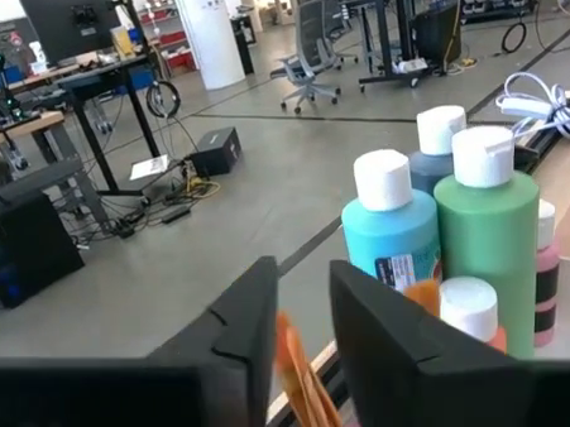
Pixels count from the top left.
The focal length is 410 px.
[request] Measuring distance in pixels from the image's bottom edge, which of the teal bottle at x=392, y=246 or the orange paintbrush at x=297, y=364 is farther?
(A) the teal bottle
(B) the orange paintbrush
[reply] A
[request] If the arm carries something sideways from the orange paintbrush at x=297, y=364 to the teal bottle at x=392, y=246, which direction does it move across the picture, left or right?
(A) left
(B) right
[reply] B
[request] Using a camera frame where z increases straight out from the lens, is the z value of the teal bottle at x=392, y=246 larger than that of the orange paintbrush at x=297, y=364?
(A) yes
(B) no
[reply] A
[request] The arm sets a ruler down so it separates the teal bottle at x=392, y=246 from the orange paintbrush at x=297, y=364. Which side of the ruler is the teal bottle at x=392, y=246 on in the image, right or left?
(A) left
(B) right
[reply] B
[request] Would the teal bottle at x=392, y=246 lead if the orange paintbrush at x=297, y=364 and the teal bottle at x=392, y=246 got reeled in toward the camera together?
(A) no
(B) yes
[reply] A
